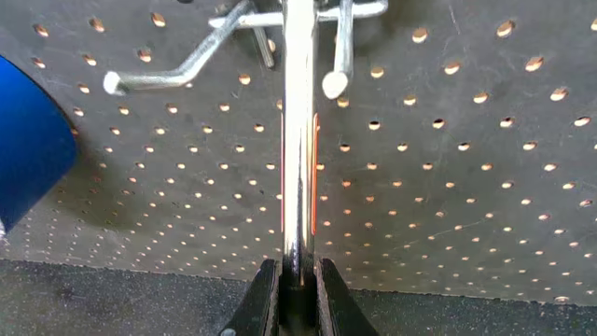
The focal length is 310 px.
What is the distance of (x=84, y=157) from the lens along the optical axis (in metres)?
0.183

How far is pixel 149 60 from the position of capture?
0.419 ft

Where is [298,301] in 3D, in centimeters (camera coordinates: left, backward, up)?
(-0.1, -9.1, -3.9)

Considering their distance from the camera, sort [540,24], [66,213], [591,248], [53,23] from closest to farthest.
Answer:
[540,24] < [53,23] < [591,248] < [66,213]

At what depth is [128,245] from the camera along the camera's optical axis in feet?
0.888

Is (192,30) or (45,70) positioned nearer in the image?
(192,30)

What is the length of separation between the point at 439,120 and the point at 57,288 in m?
0.389

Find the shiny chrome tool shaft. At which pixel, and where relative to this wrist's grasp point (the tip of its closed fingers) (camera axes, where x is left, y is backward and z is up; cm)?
[298, 140], offset (0.0, 1.8, 3.9)

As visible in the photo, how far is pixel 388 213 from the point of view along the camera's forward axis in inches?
7.28

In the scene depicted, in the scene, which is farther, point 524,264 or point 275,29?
point 524,264

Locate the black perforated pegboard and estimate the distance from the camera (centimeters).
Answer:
[448,187], 16.1 centimeters

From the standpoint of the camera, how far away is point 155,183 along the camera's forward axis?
0.635 feet

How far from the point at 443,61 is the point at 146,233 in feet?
0.787

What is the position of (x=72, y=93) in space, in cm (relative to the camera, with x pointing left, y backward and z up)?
(10.8, -14.6, 3.7)

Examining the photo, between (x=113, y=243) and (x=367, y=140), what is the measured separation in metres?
0.246

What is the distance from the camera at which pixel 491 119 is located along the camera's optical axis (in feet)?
0.418

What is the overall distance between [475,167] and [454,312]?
15.7cm

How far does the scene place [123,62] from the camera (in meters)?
0.130

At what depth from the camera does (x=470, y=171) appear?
151 mm
